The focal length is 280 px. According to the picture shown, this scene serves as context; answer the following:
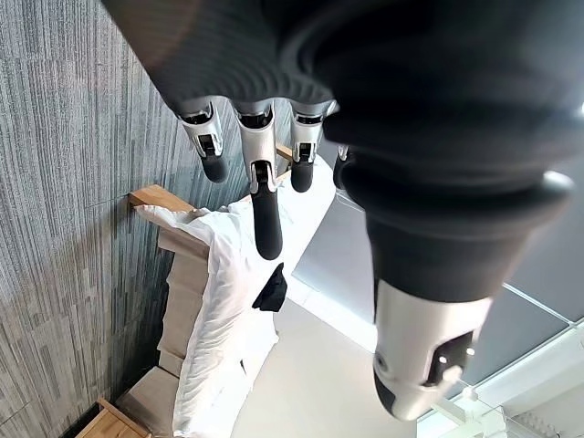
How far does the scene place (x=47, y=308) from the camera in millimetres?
920

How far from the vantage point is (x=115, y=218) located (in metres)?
0.964

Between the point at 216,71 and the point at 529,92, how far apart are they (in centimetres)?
7.7

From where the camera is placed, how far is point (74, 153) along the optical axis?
28.16 inches

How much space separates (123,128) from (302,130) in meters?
0.844

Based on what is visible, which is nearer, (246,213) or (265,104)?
(265,104)

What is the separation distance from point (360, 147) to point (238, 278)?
0.955 m

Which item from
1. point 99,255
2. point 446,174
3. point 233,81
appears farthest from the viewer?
point 99,255

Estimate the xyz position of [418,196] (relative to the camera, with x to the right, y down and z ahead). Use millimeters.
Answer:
(29, -9, 69)

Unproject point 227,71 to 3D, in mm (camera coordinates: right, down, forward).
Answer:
(-21, -48, 84)

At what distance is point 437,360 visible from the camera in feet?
0.303

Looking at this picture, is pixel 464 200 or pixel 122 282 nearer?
pixel 464 200

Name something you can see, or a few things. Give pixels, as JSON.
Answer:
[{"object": "garment", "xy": [269, 292]}]

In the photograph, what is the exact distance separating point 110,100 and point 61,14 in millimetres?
206

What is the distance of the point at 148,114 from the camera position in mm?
847

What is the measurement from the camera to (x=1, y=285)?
2.413 feet

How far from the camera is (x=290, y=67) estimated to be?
0.076 m

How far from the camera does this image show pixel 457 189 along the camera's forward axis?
0.212 ft
